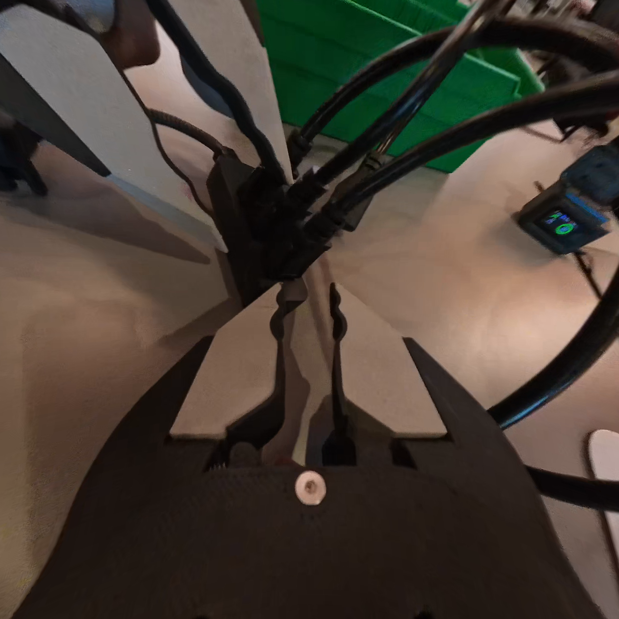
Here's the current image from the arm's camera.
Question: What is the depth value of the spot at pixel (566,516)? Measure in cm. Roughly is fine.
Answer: about 19 centimeters

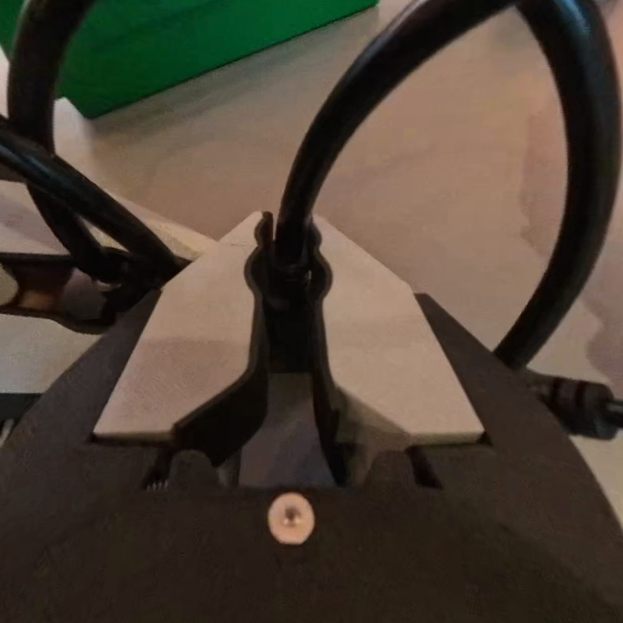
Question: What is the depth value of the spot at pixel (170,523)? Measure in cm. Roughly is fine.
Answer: about 5 centimeters

